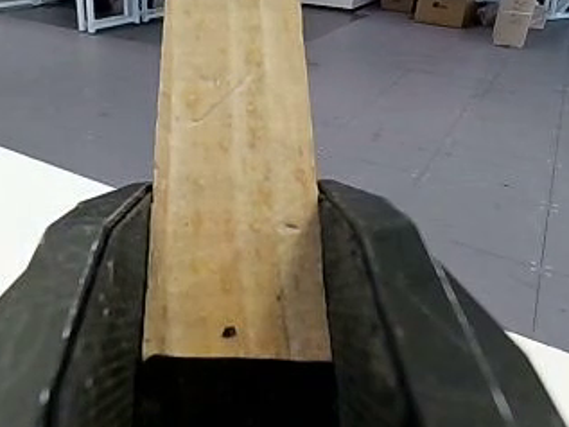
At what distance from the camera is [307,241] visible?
0.292 feet

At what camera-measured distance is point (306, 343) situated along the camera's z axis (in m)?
0.08

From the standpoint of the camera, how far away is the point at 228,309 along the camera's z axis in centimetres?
8.4

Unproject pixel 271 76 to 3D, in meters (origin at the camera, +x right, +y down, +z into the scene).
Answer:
(-0.002, -0.027, 0.104)

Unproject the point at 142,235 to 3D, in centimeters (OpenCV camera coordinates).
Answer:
(-2.3, 0.4, 8.6)

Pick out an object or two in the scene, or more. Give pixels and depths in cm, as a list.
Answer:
- crossbar (234, 94): 10.1 cm

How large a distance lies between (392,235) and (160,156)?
45mm

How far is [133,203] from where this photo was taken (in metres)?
0.09

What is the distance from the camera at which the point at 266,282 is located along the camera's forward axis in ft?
0.28

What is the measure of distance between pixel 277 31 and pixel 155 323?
0.06 m

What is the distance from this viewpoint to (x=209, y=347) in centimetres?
8.2

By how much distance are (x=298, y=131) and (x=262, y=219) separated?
0.02 m

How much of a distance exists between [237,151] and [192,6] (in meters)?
0.04

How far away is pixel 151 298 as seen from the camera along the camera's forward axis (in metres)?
0.09

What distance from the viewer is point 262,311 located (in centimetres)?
8.4
